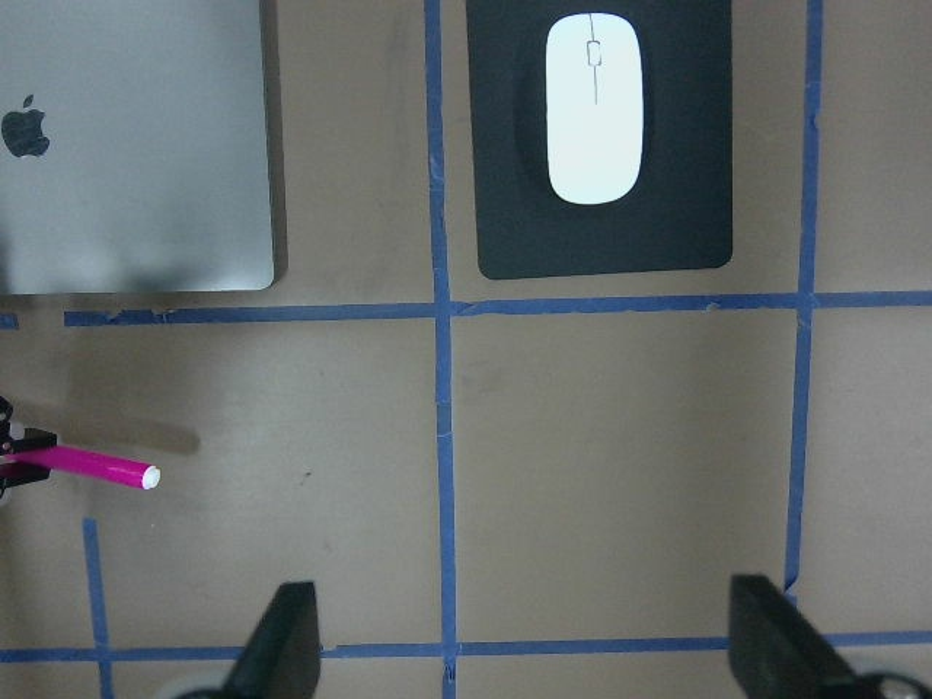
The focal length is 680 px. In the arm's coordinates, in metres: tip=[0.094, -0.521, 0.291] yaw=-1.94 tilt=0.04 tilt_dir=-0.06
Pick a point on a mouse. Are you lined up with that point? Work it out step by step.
Mouse: at (593, 47)
Spot straight below the gripper: (493, 402)
Gap right in the picture ≈ 0.064 m
Gap up in the picture ≈ 0.215 m
Picture right, in the arm's axes = (cos(yaw), sin(yaw)) = (cos(-1.94), sin(-1.94)) = (-0.361, -0.933)
Picture up, in the arm's axes = (-sin(yaw), cos(yaw)) = (0.933, -0.361)
Move = gap right · picture right + gap up · picture up = 0.064 · (-0.361, -0.933) + 0.215 · (0.933, -0.361) = (0.177, -0.137) m
Goal = tip + move = (0.094, -0.521) + (0.177, -0.137) = (0.271, -0.658) m
Distance to move = √(0.177² + (-0.137)²) = 0.224 m
Lined up (within 0.02 m)? 0.224 ≥ 0.02, so no
